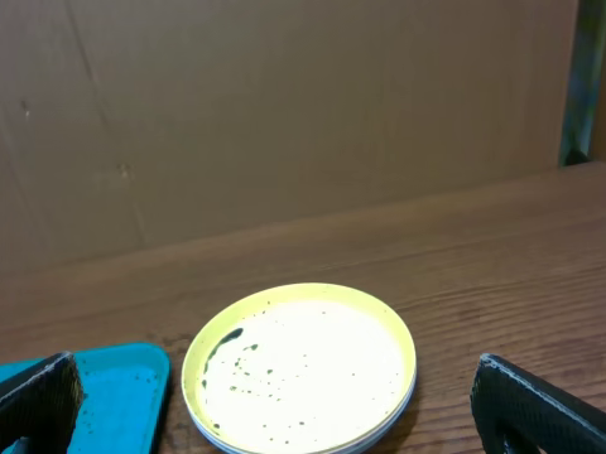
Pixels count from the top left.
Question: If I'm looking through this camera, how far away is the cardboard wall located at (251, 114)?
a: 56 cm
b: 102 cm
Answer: a

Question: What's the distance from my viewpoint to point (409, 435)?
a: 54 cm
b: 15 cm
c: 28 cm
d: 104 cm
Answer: c

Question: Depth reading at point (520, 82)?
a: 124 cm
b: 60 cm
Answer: b

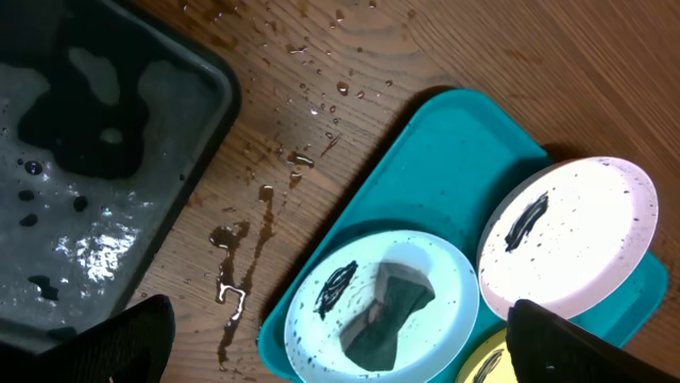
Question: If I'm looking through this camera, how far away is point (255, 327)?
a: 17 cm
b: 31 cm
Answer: b

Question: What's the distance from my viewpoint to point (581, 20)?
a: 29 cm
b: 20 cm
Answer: a

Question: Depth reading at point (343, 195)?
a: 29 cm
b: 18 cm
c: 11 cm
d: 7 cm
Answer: a

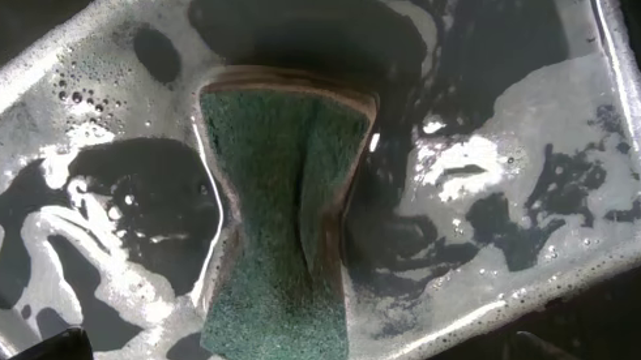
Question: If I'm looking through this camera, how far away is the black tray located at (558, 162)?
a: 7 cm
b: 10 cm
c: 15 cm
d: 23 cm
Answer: c

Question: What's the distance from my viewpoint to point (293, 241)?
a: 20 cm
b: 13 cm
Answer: b

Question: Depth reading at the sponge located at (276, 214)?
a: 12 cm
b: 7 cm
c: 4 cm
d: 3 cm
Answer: a

